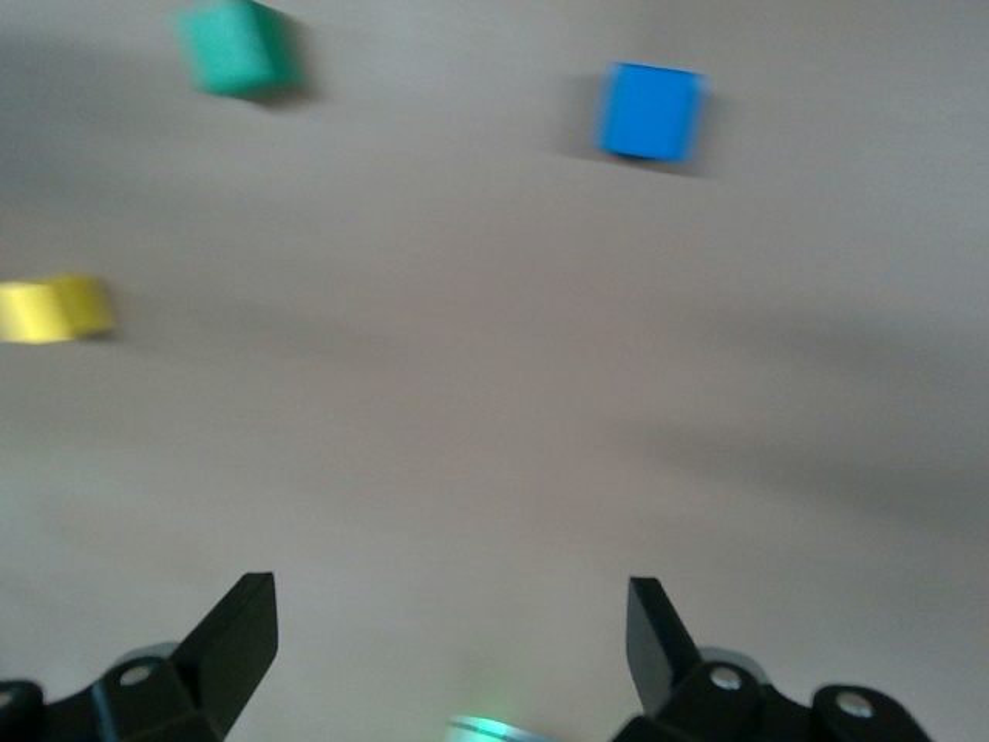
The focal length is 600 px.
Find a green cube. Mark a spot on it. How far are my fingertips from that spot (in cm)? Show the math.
Where the fingertips would meet: pixel (459, 591), depth ≈ 16.4 cm
Green cube: pixel (235, 39), depth ≈ 39.2 cm
Forward = object depth - fingertip depth = 39.2 - 16.4 = 22.8 cm
Right of the fingertips ≈ -16.3 cm
Down from the fingertips ≈ -28.1 cm
Straight-line distance = √(forward² + right² + down²) = √(22.8² + (-16.3)² + (-28.1)²) = 39.7 cm
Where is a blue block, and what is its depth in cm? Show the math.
Position in the image: (651, 112)
Edges: (605, 106), (696, 119)
Span in the image = √((696 - 605)² + (119 - 106)²) = 92 px
True span ≈ 5.4 cm
Depth = focal length · true span / span in the image = 600 · 5.4 / 92 = 35.2 cm
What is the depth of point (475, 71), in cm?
41.3
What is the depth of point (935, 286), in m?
0.398
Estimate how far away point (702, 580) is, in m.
0.515
